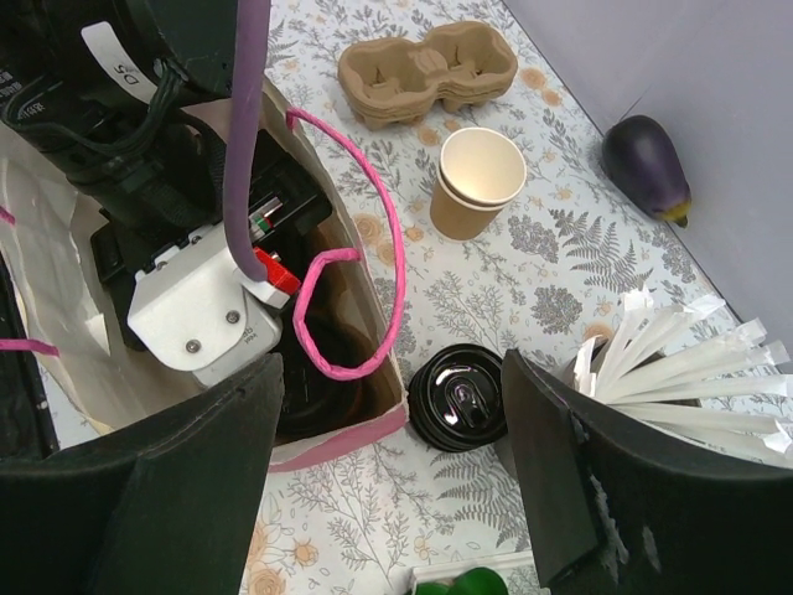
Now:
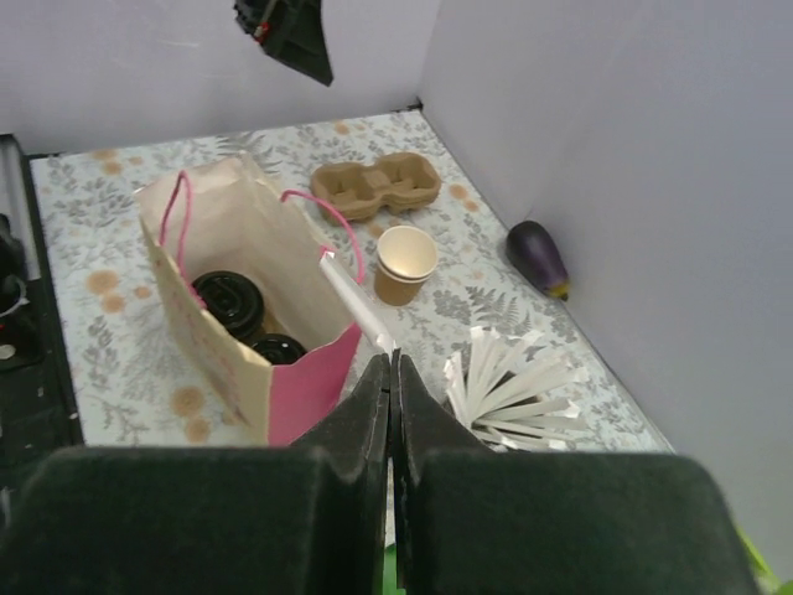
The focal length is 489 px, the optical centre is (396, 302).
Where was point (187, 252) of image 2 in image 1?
hidden
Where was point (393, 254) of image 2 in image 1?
[462, 170]
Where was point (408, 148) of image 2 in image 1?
[465, 18]
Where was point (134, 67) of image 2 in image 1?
out of view
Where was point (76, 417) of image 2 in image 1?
[45, 406]
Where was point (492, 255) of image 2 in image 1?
[582, 166]
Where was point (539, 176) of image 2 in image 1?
[657, 50]
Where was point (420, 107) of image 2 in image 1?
out of view
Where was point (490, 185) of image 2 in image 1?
[576, 67]
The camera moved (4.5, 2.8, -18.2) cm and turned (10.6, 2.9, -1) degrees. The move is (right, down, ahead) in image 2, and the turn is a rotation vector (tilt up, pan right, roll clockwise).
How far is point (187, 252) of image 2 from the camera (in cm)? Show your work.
Match in image 1: hidden, so can't triangulate
Depth ≈ 52.2 cm
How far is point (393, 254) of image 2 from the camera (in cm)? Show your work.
Match in image 1: (462, 170)
Lens distortion: small
Without the rotation = (462, 170) rotated by (-10.6, -2.9, 1) degrees = (437, 265)
Shift in x = 437 - 393 = 44 px
Pixels from centre = 437 - 396 = 41 px
Depth = (focal length × move right - pixels from centre × move ahead) / shift = (489 × 4.5 - 41 × (-18.2)) / 44 = (2200.5 - (-746.2)) / 44 = 2946.7 / 44 = 67.0 cm
